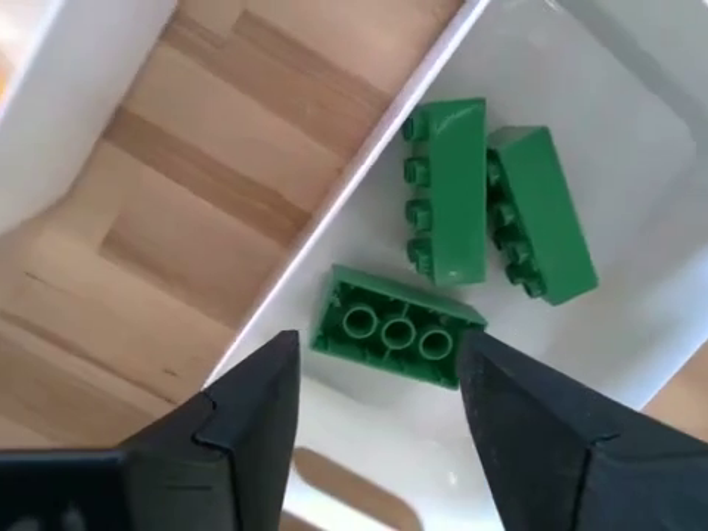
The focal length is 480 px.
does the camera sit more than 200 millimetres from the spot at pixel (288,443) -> no
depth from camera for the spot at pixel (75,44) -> 115 millimetres
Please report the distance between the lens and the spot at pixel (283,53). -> 184 millimetres
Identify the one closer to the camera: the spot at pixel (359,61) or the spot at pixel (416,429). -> the spot at pixel (359,61)
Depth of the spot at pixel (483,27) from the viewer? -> 186 millimetres
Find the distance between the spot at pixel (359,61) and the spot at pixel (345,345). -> 113 millimetres
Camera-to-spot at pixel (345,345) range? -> 194 millimetres
